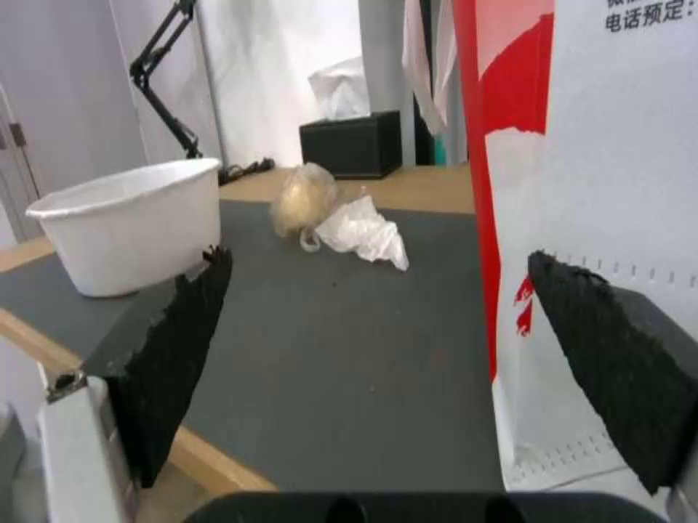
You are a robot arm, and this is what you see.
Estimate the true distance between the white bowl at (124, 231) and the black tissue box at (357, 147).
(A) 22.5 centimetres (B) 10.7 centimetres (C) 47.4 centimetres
C
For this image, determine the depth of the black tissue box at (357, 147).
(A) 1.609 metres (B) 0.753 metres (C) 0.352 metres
B
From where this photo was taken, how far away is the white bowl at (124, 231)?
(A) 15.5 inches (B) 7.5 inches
A
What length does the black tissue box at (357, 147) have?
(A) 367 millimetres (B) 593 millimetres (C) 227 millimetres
C
